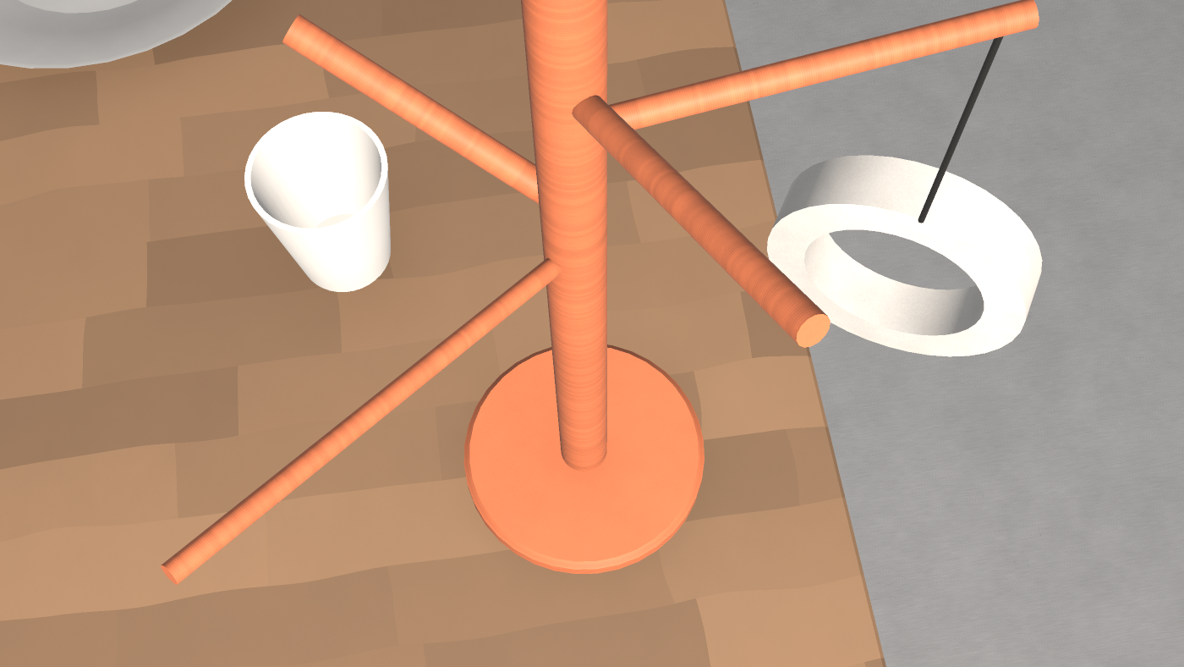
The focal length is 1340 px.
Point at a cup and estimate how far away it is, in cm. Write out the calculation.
Pixel: (325, 191)
Endpoints: (278, 124), (387, 263)
Size in the image = √((387 − 278)² + (263 − 124)²) = 177 px
True size ≈ 9.0 cm
Distance from the camera = focal length × true size ÷ size in the image = 1340 × 9.0 ÷ 177 = 68.1 cm
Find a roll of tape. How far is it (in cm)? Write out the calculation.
Pixel: (945, 229)
Endpoints: (779, 212), (1032, 297)
Size in the image = √((1032 − 779)² + (297 − 212)²) = 267 px
True size ≈ 10.4 cm
Distance from the camera = focal length × true size ÷ size in the image = 1340 × 10.4 ÷ 267 = 52.2 cm
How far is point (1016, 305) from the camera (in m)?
0.528
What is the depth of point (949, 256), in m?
0.518
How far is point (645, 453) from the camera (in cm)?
65.0
